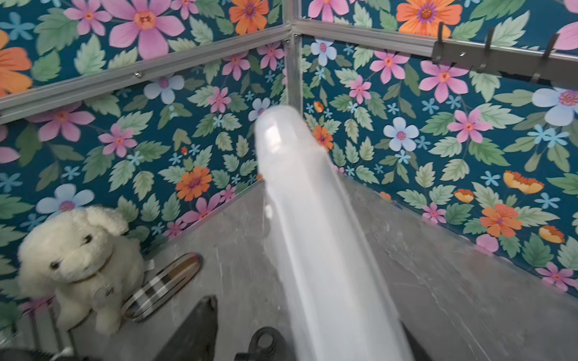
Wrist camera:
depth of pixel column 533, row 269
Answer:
590 mm
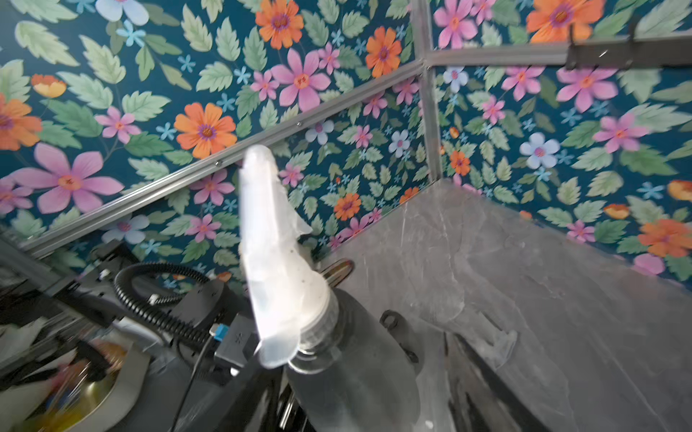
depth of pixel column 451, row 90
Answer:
710 mm
